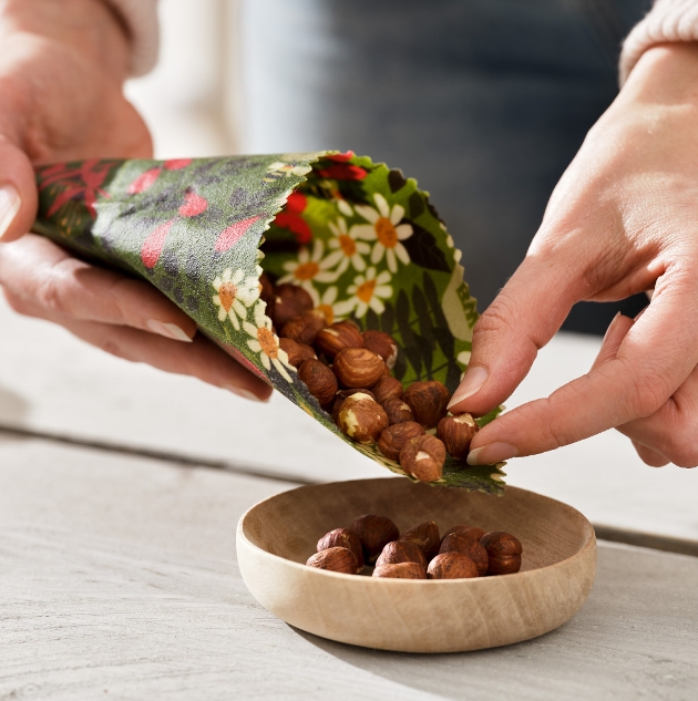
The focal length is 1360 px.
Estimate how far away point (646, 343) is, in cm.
43.5
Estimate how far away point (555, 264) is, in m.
0.464
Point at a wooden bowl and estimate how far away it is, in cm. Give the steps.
Pixel: (417, 600)
Edge pixels: (237, 557), (593, 574)
Apparent size = sqrt((593 - 237)^2 + (574 - 557)^2) = 356 px
Real size: about 10.5 cm
Depth = focal length * real size / apparent size = 1360 * 10.5 / 356 = 40.1 cm
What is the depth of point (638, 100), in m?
0.510
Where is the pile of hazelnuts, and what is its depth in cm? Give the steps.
Pixel: (417, 552)
Edge pixels: (317, 547), (519, 554)
Apparent size = sqrt((519 - 317)^2 + (554 - 547)^2) = 202 px
Real size: about 6.4 cm
Depth = focal length * real size / apparent size = 1360 * 6.4 / 202 = 43.1 cm
